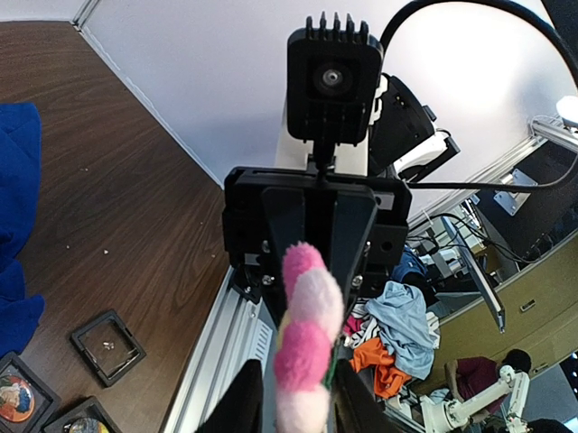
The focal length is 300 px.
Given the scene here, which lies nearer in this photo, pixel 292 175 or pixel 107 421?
pixel 292 175

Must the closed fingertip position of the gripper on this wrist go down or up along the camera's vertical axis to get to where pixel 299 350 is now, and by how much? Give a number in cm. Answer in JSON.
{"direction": "up", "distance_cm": 2.8}

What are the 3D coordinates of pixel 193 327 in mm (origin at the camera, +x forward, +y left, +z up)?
(409, 148, -155)

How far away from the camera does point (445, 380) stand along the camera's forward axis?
7.059ft

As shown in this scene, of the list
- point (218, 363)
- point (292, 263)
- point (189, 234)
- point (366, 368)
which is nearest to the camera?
point (292, 263)

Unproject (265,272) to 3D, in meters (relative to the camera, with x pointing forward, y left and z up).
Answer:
(0.157, 0.016, -0.027)

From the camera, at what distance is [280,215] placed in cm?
13.4

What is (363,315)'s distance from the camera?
777 mm

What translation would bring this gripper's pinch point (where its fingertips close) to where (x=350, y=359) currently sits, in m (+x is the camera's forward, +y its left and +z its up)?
(0.603, -0.135, -0.289)

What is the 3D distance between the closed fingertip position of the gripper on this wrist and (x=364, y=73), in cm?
11.3

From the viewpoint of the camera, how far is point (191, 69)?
0.629 m

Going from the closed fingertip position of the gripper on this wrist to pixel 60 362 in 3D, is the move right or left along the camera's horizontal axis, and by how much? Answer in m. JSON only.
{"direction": "left", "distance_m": 0.243}

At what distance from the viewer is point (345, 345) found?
2.371ft

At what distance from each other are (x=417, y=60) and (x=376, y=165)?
0.524 meters

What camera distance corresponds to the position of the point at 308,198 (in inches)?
5.89

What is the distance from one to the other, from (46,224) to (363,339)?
2.337 feet

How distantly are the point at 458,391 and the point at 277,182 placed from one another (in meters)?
2.604

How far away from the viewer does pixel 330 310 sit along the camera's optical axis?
0.208 feet

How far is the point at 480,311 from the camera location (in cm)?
248.5

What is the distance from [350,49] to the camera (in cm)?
9.9

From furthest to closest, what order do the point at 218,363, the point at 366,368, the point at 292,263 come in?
the point at 366,368, the point at 218,363, the point at 292,263

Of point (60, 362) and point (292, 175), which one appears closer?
point (292, 175)

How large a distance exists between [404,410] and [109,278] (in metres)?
0.837

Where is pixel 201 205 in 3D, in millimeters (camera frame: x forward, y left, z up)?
(596, 189, 32)

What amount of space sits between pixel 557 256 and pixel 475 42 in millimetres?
2761

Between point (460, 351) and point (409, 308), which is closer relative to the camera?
point (409, 308)

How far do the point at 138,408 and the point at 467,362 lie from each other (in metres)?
2.558
